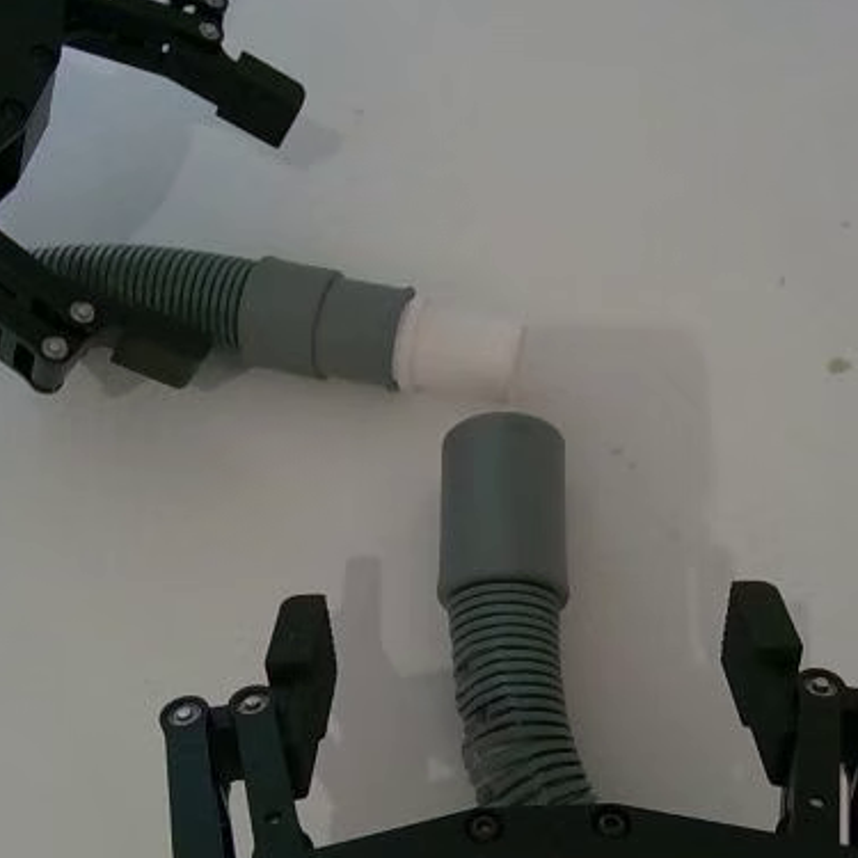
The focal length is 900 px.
(1) Is the width of the plain cuff above 1 cm?
[1] No
[2] Yes
Solution: 2
(2) Quick one: depth of the plain-cuffed hose?
[1] 14.9 cm
[2] 9.0 cm
Solution: 1
